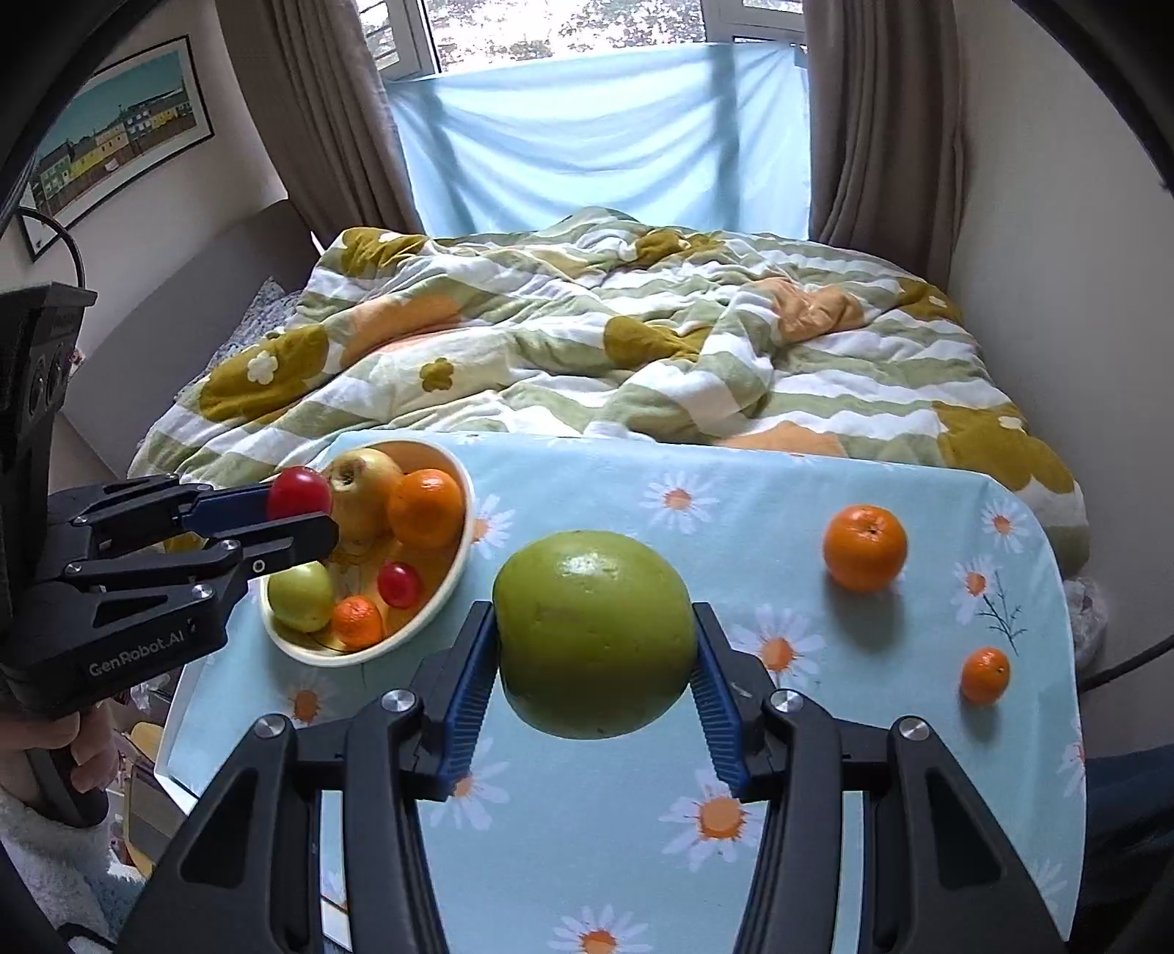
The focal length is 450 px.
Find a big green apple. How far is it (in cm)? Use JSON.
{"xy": [593, 631], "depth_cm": 8.7}
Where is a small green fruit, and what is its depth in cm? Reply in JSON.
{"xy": [301, 596], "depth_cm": 25.6}
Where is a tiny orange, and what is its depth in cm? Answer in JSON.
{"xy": [357, 620], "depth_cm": 25.9}
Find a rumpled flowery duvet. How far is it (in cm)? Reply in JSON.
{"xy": [624, 345], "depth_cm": 69.2}
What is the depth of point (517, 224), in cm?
132.4
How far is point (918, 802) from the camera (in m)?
0.04
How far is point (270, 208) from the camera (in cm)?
100.8
